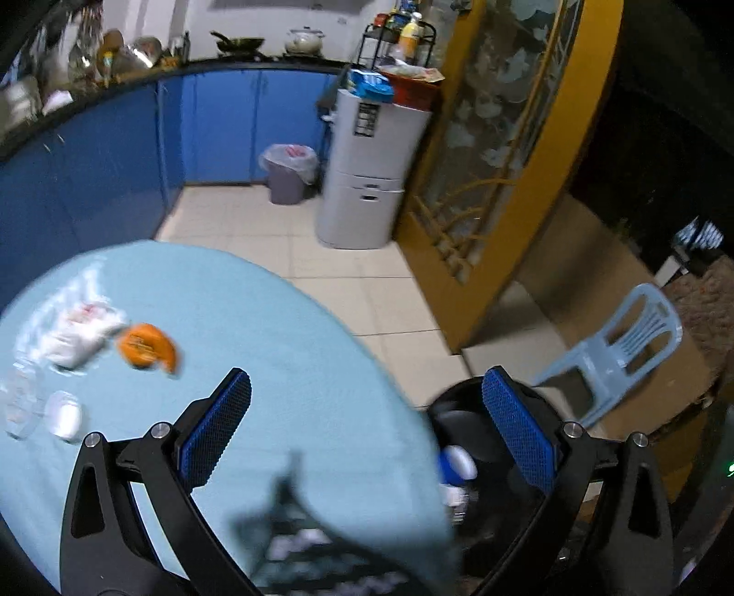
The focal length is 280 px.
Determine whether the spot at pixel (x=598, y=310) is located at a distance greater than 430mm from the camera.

yes

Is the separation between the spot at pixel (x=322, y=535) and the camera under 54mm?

no

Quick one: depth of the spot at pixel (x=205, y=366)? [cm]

19.2cm

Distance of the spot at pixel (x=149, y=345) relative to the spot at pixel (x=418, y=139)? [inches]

44.4in

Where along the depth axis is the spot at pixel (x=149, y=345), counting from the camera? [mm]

171mm

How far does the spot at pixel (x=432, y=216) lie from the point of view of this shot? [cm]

111.5cm

